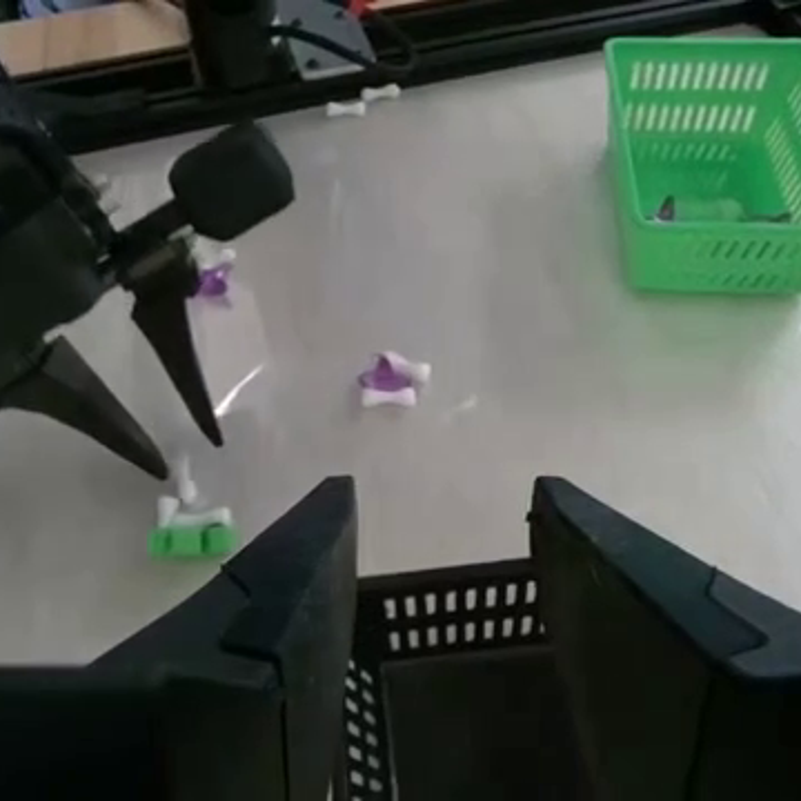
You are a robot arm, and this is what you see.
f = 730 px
1. TCP to the green basket located at x=735, y=143, side/vertical/depth components in cm? Roughly is fine.
Go 19 centimetres right, 4 centimetres up and 35 centimetres forward.
2. Could you estimate how far the black basket located at x=457, y=713 is from the camera in cm? Roughly is fine.
26 centimetres or so.
3. Before grasping, in my camera's picture, do I need to go up or down to point straight at the black basket located at x=457, y=713?
The gripper should go down.
